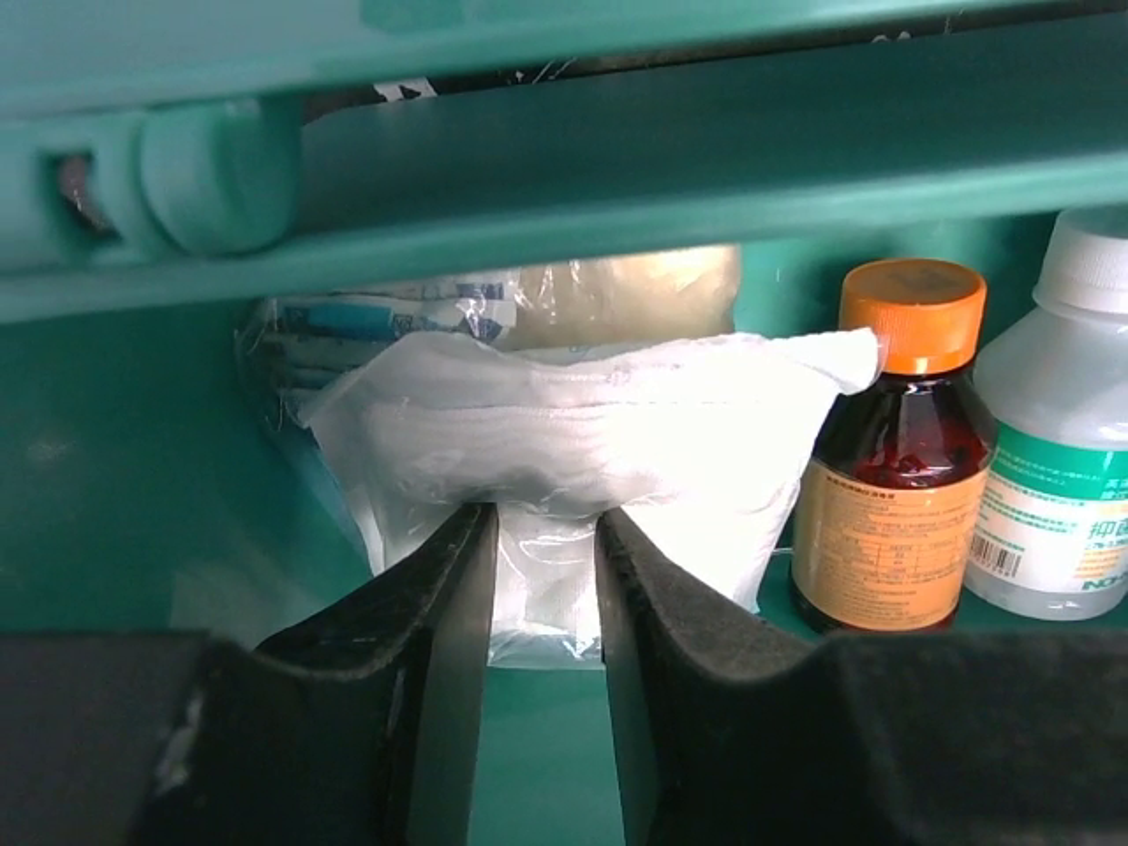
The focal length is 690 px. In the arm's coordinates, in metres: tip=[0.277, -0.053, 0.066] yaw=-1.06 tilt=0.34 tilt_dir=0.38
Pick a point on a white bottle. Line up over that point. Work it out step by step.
White bottle: pixel (1051, 378)
Spot straight below the gripper: (543, 515)
Error right in the image: about 0.116 m
Error up in the image: about 0.023 m
Image right, in the arm's axes = (cos(yaw), sin(yaw)) = (cos(-1.06), sin(-1.06)) = (0.489, -0.872)
Image up, in the arm's axes = (-sin(yaw), cos(yaw)) = (0.872, 0.489)
Move = error right * image right + error up * image up = 0.116 * (0.489, -0.872) + 0.023 * (0.872, 0.489) = (0.077, -0.090) m
New position = tip + move = (0.277, -0.053) + (0.077, -0.090) = (0.354, -0.143) m
Distance to move = sqrt(0.077^2 + (-0.090)^2) = 0.118 m
Lined up to begin with (within 0.02 m)? 0.118 >= 0.02, so no
